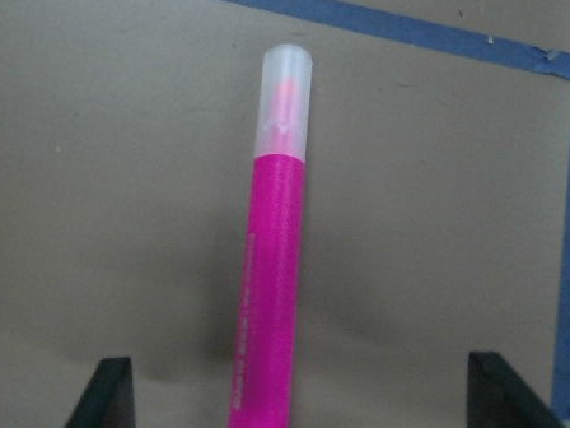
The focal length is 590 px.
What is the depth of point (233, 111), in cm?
18.8
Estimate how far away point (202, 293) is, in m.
0.17
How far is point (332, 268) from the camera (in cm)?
17.5
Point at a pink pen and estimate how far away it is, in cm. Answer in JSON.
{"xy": [266, 329], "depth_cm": 15.9}
